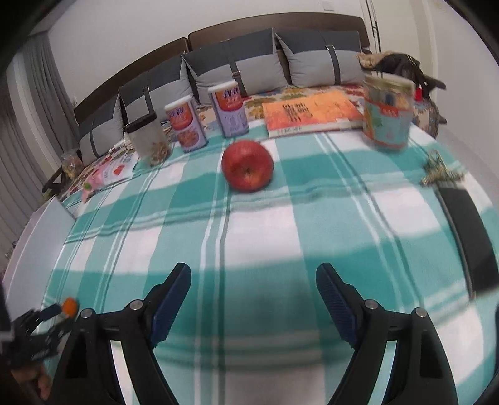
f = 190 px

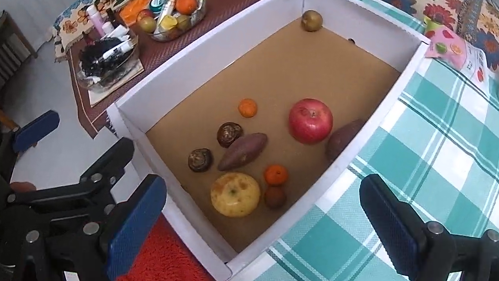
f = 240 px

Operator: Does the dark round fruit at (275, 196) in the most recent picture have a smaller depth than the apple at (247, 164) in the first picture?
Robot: no
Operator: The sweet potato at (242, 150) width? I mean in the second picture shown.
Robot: 40 mm
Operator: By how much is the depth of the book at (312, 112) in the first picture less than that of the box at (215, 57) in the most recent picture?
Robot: 102 mm
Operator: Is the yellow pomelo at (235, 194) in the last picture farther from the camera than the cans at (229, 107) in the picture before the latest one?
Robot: no
